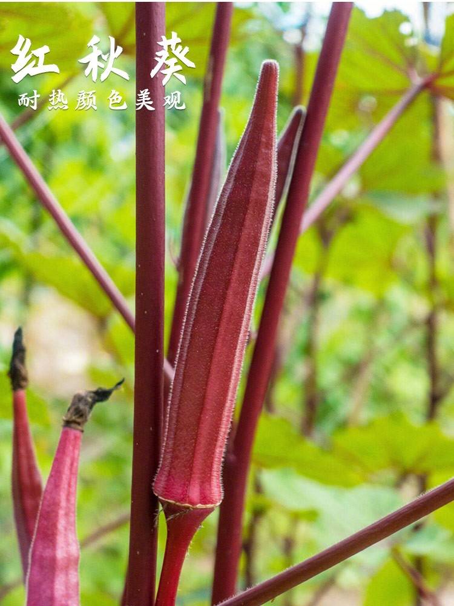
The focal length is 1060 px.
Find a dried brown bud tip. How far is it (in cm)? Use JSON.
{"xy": [86, 405], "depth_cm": 30.1}
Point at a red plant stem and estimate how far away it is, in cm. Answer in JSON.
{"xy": [276, 308], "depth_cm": 33.2}
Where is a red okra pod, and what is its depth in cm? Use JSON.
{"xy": [220, 316], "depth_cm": 29.2}
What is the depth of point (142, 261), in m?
0.287
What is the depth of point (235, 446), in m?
0.333
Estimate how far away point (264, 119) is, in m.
0.290
